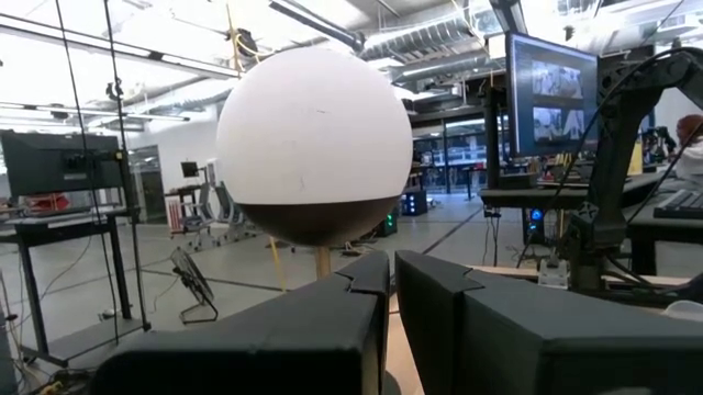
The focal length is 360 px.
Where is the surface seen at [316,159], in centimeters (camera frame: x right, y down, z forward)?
(-3.0, -3.3, 28.4)

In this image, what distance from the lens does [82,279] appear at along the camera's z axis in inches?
153.92

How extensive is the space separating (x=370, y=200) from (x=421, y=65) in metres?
5.346

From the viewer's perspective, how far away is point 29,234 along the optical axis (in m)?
2.162

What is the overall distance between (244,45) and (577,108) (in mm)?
3999

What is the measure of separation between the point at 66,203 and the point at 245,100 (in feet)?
9.482

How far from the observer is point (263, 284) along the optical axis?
3.447 metres

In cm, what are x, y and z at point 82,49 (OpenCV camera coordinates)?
(-317.2, -177.5, 411.0)

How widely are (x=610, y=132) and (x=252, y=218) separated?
0.579 m

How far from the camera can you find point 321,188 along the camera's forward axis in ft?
0.952

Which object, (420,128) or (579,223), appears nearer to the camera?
(579,223)

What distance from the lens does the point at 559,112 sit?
4.268 ft

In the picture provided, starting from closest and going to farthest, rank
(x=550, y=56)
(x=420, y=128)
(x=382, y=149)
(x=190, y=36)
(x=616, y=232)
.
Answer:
(x=382, y=149) < (x=616, y=232) < (x=550, y=56) < (x=190, y=36) < (x=420, y=128)

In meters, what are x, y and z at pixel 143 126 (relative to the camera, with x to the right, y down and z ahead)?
(-3.061, -1.087, 5.118)

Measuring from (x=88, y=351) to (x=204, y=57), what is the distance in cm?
389.1

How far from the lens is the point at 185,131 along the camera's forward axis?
17.233 feet

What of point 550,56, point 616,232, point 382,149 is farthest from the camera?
point 550,56

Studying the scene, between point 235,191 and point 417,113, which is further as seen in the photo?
point 417,113

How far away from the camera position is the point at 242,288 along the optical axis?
11.252ft

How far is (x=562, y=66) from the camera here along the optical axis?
51.20 inches

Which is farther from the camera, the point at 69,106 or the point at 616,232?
the point at 69,106

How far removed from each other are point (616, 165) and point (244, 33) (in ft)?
14.768

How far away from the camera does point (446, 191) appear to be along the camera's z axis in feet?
17.362
